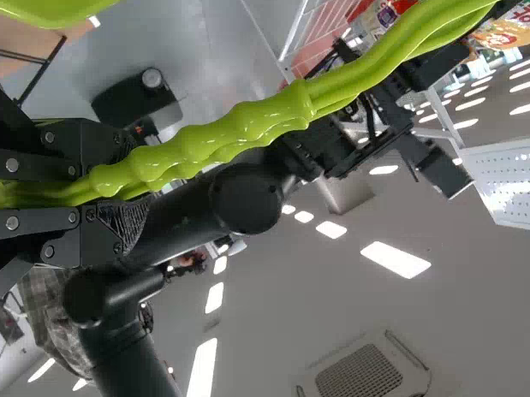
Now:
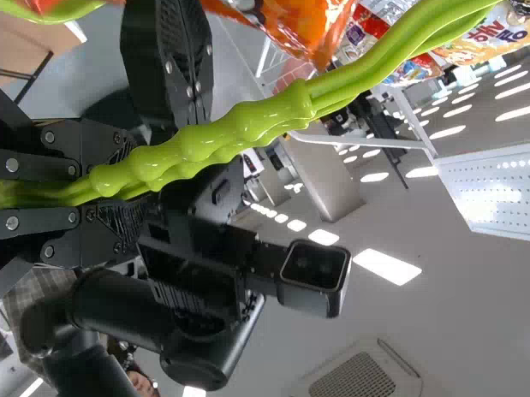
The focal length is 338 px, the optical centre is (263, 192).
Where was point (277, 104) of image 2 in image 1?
moved
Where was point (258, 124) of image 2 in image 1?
moved
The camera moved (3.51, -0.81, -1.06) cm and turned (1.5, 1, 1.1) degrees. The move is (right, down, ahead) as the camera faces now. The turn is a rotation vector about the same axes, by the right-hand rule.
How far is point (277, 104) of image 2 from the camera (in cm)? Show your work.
In image 1: it moved, so can't triangulate
Depth by eye ≈ 10.7 cm
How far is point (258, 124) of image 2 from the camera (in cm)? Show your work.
In image 1: it moved, so can't triangulate
Depth by eye ≈ 10.7 cm
